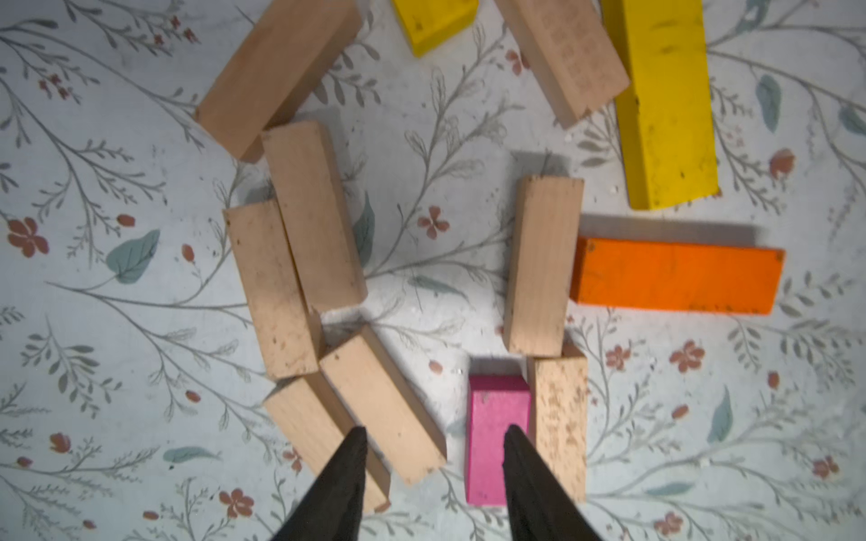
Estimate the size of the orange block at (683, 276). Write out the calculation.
Real size ≈ 8.9 cm
Edges: (574, 270), (778, 283)
Size in pixels = √((778 − 574)² + (283 − 270)²) = 204 px
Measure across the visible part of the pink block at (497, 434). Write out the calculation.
Real size ≈ 6.2 cm
Edges: (495, 505), (500, 376)
Size in pixels = √((500 − 495)² + (505 − 376)²) = 129 px
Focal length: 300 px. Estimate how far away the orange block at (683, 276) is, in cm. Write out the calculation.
Depth = focal length × real size ÷ size in pixels = 300 × 8.9 ÷ 204 = 13.1 cm
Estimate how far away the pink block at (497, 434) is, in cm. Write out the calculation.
Depth = focal length × real size ÷ size in pixels = 300 × 6.2 ÷ 129 = 14.4 cm
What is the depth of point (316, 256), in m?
0.131
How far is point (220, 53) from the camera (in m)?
0.130
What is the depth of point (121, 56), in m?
0.130
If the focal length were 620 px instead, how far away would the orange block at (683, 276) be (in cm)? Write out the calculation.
Depth = focal length × real size ÷ size in pixels = 620 × 8.9 ÷ 204 = 27.0 cm
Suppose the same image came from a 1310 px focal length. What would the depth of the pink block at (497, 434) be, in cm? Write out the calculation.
Depth = focal length × real size ÷ size in pixels = 1310 × 6.2 ÷ 129 = 63.0 cm
